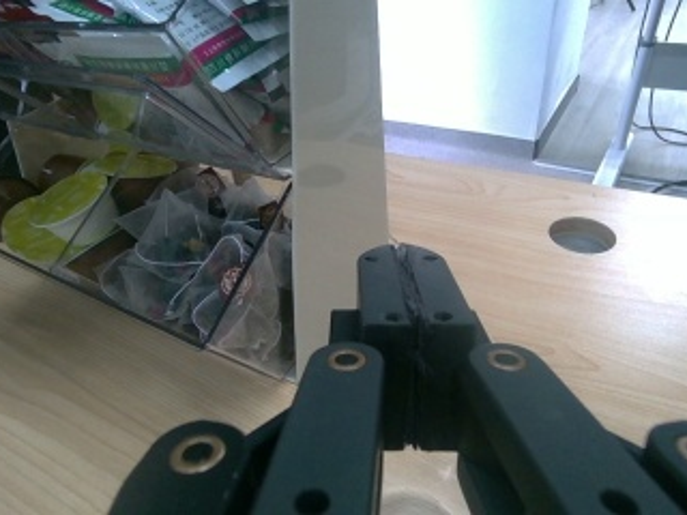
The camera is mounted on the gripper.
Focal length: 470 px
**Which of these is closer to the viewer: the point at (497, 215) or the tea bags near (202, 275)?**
The tea bags near (202, 275) is nearer.

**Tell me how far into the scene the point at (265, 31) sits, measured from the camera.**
Estimated at 0.200 metres.

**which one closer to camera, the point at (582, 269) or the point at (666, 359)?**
Looks like the point at (666, 359).

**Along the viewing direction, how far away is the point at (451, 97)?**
Estimated at 1.758 metres.

